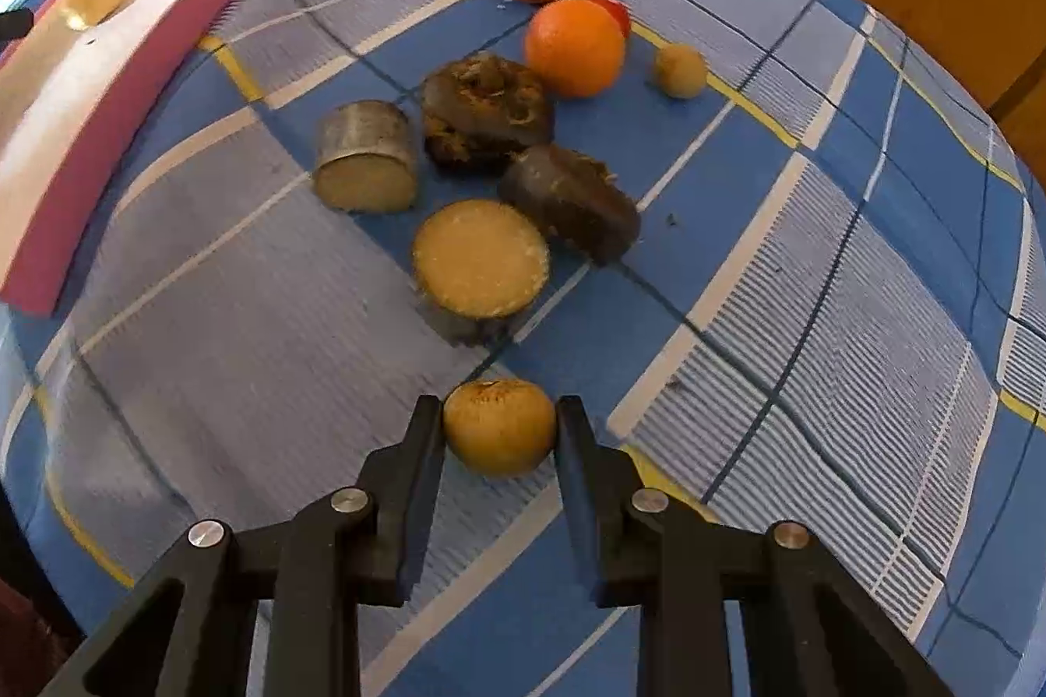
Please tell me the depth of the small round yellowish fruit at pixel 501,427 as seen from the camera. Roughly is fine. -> 10 centimeters
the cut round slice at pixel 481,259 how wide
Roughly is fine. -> 4 centimeters
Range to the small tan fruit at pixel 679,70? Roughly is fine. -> 17 centimeters
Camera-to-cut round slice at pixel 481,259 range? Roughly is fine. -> 12 centimeters
